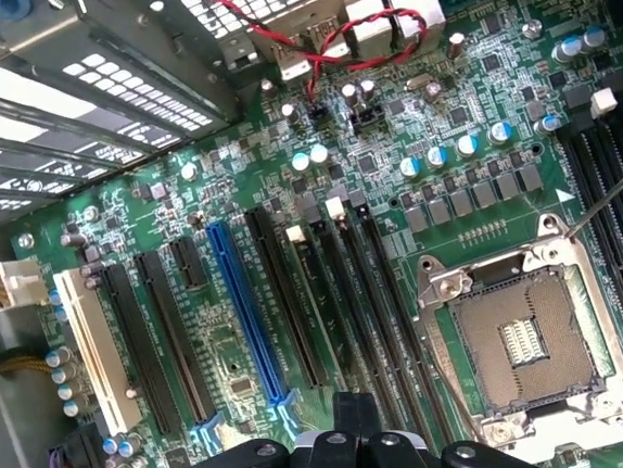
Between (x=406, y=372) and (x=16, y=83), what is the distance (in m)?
0.185

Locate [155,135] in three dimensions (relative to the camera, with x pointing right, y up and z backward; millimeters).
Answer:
(-70, 44, -194)

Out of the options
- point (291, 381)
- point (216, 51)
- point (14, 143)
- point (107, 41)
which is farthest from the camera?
point (291, 381)

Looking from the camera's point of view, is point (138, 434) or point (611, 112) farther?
point (138, 434)

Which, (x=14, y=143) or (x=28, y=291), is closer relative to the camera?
(x=14, y=143)

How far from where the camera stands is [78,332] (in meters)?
0.212

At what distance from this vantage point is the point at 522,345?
0.192 m

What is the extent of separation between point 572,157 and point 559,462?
139 mm

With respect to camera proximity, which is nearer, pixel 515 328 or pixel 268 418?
pixel 515 328

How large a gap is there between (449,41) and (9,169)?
19.1cm

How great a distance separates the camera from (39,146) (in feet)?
0.536

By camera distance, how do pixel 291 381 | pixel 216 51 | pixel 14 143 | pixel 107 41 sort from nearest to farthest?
pixel 107 41, pixel 14 143, pixel 216 51, pixel 291 381

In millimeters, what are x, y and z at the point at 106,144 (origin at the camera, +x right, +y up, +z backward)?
(-88, 38, -185)

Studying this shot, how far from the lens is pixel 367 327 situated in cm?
20.1

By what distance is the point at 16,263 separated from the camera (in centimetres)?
21.8

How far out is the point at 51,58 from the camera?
4.46 inches

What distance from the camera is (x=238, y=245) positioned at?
21.4cm

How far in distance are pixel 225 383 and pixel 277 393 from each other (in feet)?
0.104

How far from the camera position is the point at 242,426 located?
0.708 feet

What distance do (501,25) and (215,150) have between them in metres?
0.144

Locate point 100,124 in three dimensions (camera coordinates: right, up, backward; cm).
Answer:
(-8.1, 4.2, -16.5)

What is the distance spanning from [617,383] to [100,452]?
0.254m

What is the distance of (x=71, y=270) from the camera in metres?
0.213
